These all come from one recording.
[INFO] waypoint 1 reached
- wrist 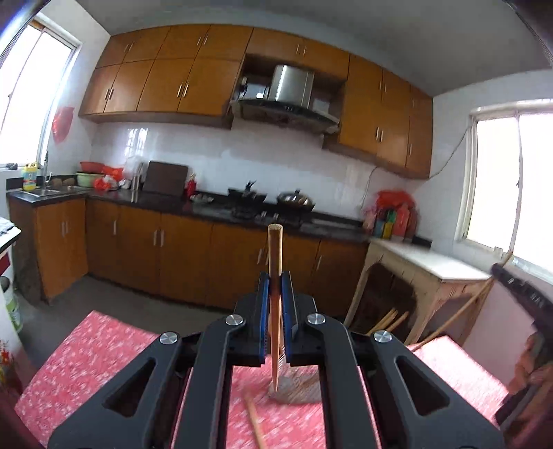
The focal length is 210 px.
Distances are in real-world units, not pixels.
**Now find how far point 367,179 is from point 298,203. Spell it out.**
Ninety-four centimetres.

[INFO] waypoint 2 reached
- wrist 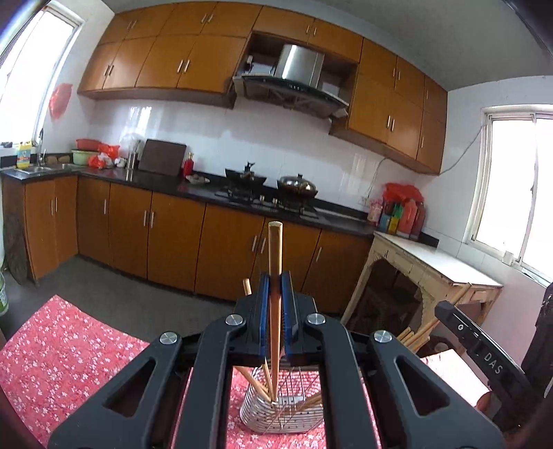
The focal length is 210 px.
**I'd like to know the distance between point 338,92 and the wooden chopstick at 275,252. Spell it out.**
Two hundred six centimetres.

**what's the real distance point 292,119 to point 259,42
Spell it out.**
Seventy-eight centimetres.

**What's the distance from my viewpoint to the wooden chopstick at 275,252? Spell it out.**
Eleven centimetres.

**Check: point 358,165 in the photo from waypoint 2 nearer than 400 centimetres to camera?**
Yes.

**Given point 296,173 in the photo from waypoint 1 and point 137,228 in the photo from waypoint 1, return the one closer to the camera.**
Point 137,228 in the photo from waypoint 1.

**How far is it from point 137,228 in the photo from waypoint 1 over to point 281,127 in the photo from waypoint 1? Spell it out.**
One hundred fifty centimetres.

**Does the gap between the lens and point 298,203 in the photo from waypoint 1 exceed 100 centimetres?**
Yes.

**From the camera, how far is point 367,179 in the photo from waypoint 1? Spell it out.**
Two hundred four centimetres.

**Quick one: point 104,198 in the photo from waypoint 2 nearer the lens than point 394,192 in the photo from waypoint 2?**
Yes.

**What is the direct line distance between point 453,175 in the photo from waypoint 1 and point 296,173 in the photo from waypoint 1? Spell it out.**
One hundred fifty-three centimetres.

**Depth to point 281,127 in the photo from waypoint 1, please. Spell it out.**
One hundred eighty-four centimetres.

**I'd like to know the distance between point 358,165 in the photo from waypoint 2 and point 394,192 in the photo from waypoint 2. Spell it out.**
Forty-four centimetres.

